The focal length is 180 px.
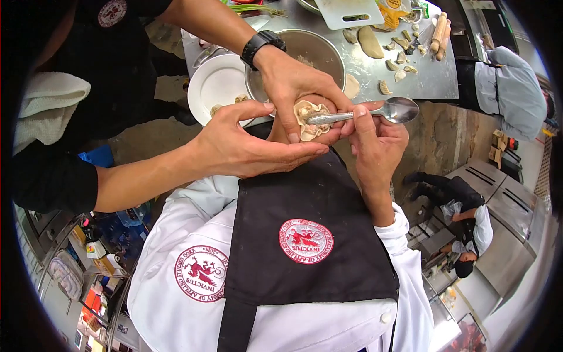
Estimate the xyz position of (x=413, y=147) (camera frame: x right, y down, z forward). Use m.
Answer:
(1.463, -0.349, 1.745)

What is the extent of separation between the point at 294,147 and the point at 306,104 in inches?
2.53

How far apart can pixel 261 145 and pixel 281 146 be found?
0.074ft

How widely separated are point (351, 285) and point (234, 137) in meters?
0.20

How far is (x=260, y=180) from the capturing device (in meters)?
0.25

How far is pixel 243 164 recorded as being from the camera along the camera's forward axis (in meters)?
0.20

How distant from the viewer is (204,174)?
0.23 metres

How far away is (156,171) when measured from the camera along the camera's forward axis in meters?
0.22

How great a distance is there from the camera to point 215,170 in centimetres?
22.8

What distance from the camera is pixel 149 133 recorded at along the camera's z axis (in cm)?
110.0

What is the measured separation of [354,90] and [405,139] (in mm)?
456

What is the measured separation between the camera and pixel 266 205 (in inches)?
8.43

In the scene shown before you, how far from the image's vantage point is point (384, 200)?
0.759ft

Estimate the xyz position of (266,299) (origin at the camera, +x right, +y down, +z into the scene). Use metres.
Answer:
(-0.020, 0.109, 0.133)

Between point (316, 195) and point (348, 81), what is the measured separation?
47.6 centimetres

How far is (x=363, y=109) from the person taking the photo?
0.19m

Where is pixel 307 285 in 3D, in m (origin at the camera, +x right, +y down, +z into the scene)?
(0.017, 0.101, 0.144)

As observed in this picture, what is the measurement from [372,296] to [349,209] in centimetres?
15.3
